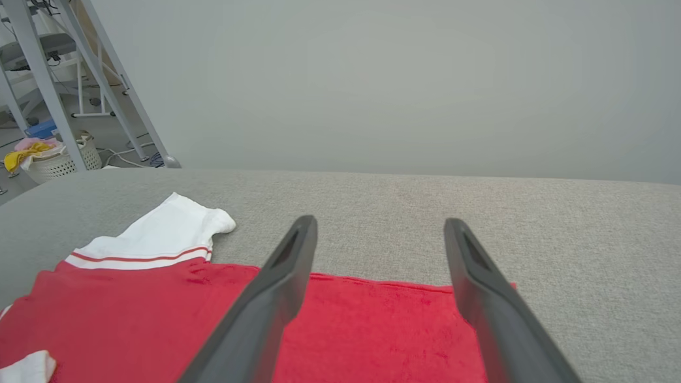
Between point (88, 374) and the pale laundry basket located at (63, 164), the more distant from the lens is the pale laundry basket located at (63, 164).
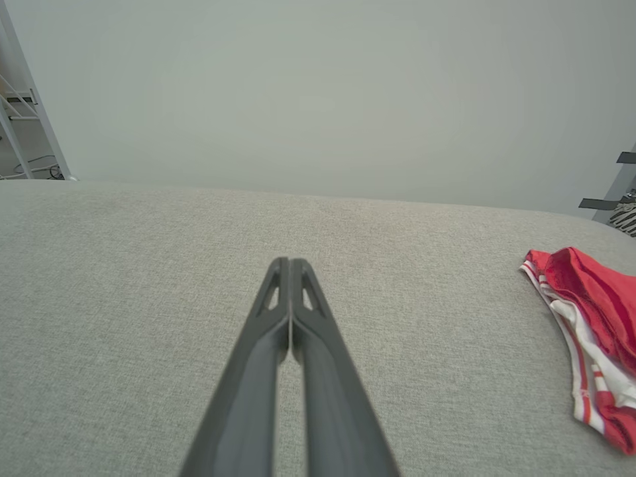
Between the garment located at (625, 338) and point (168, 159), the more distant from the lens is point (168, 159).
